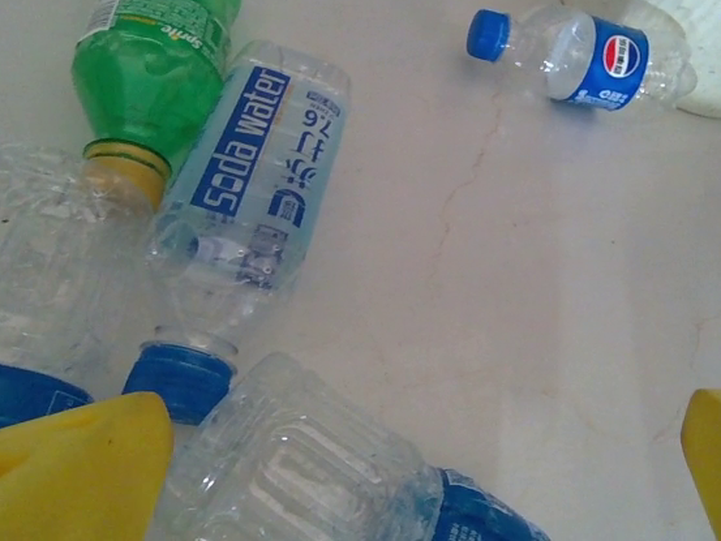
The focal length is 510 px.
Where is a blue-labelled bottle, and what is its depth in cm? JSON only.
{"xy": [235, 222], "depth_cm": 18.0}
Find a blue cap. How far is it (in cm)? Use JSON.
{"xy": [489, 29], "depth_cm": 31.8}
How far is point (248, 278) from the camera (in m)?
0.177
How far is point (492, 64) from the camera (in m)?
0.367
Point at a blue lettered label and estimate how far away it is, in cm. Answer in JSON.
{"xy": [614, 77], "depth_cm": 32.9}
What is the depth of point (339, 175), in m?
0.273
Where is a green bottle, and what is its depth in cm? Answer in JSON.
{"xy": [147, 71], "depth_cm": 20.5}
